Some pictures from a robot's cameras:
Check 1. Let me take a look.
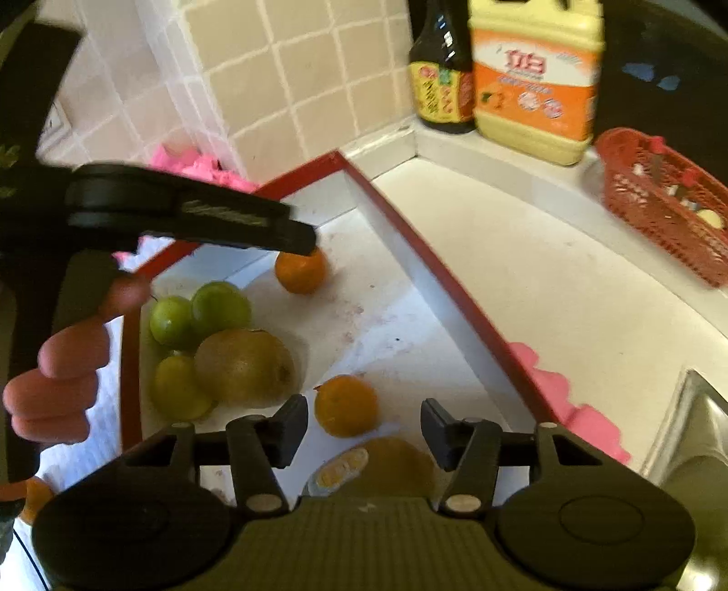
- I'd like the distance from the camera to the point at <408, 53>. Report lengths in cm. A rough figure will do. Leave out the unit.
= 34
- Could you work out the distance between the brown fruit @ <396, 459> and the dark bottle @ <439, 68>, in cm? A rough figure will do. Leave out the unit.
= 40
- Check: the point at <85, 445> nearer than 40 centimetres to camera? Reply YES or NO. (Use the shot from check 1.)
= YES.
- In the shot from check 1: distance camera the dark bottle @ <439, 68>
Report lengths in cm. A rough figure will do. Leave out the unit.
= 31
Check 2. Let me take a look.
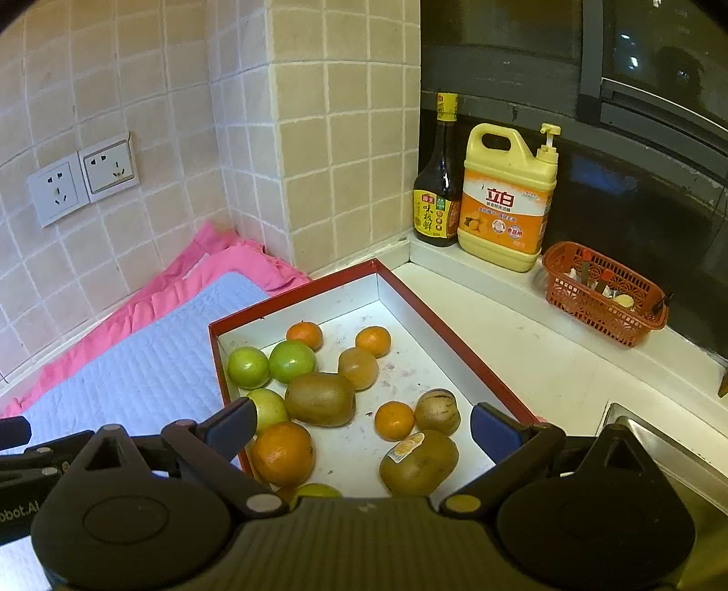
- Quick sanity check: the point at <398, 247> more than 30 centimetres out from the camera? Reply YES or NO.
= YES.
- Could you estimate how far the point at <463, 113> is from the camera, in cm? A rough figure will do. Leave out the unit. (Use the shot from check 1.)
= 36
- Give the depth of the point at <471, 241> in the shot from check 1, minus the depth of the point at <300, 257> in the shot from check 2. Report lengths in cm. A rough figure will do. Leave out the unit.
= -14
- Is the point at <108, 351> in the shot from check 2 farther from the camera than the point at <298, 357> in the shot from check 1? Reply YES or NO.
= YES.
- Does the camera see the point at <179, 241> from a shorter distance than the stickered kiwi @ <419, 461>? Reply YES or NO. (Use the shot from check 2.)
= NO.
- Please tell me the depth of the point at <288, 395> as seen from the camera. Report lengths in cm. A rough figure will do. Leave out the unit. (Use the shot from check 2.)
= 31
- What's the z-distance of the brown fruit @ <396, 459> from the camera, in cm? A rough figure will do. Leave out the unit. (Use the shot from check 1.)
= 15
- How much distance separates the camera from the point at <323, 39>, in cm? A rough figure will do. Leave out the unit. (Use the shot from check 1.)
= 27
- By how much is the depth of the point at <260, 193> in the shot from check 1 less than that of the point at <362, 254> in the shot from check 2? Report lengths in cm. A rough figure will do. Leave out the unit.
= 30
